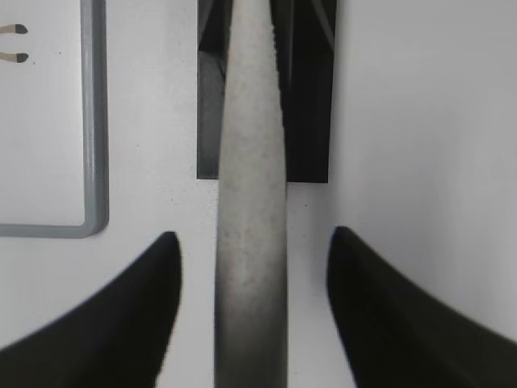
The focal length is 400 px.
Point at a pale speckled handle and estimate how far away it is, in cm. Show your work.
Pixel: (252, 255)
Edge pixels: (219, 194), (285, 194)
Span in the image = 285 - 219 = 66 px
Real span: about 1.7 cm
Distance = focal length * real span / span in the image = 400 * 1.7 / 66 = 10.3 cm
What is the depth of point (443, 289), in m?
0.243
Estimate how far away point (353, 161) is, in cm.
23.4
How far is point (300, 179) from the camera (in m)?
0.232
